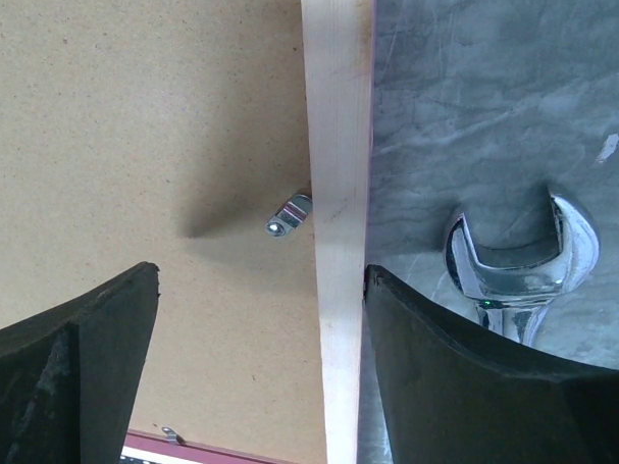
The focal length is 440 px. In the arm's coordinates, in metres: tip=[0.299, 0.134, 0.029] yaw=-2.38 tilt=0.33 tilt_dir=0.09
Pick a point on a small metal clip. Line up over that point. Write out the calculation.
Small metal clip: pixel (296, 208)
Spot straight below the gripper: (274, 235)
Offset right in the image: about 0.009 m
Offset up in the image: about 0.018 m
Image right, in the arm's axes = (cos(yaw), sin(yaw)) = (cos(-2.38), sin(-2.38)) = (-0.724, -0.690)
Image up, in the arm's axes = (-sin(yaw), cos(yaw)) = (0.690, -0.724)
Move = offset right * image right + offset up * image up = 0.009 * (-0.724, -0.690) + 0.018 * (0.690, -0.724) = (0.006, -0.019) m
Target = tip + move = (0.299, 0.134) + (0.006, -0.019) = (0.305, 0.115) m
Distance to move = sqrt(0.006^2 + (-0.019)^2) = 0.01992 m
Lined up before moving (within 0.02 m)? 0.01992 < 0.02, so yes
